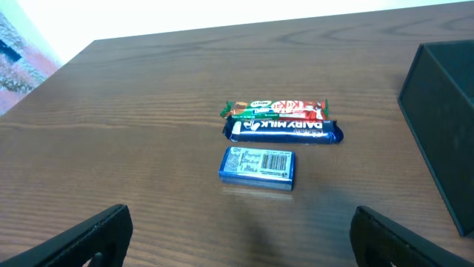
Operator: How close are the fingertips to the blue wrapper at (254, 167), distance-wise?
Robot: 15.6cm
Operator: Do we move right or left to line up with the blue-wrapped chocolate bar at (264, 130)?
Robot: right
Operator: Which way, and how far, should the hand shift sideways to be centered on the KitKat bar at (286, 110)?
Robot: right: 6.2cm
Operator: distance from camera to the KitKat bar at (286, 110)?
Robot: 30.9cm
